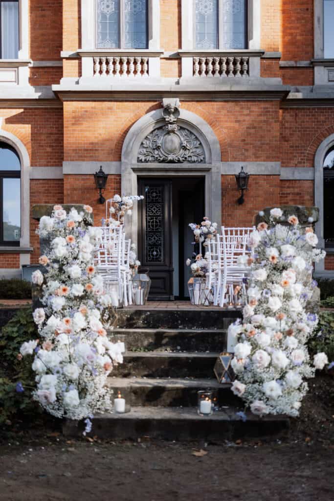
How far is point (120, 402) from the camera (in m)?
4.871
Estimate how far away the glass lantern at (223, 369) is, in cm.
532.4
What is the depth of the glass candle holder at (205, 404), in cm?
490.2
